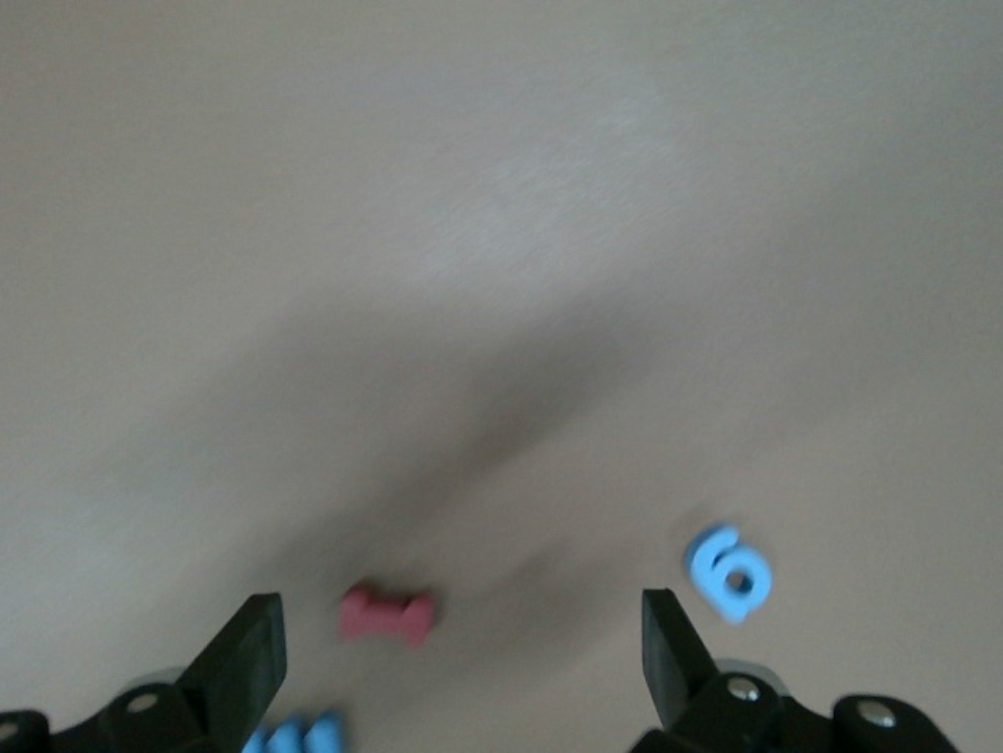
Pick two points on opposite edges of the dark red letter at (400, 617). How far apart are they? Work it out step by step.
Actual size ≈ 3.3 cm
Endpoints: (341, 611), (433, 621)
Size in pixels = √((433 − 341)² + (621 − 611)²) = 93 px
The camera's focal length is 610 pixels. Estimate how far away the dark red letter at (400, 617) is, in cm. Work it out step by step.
Distance from the camera = focal length × actual size / size in pixels = 610 × 3.3 / 93 = 21.6 cm
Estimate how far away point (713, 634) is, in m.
0.235
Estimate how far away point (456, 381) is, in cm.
21.8
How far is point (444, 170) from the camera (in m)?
0.209
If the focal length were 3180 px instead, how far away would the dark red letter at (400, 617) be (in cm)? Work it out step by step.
Distance from the camera = focal length × actual size / size in pixels = 3180 × 3.3 / 93 = 112.8 cm
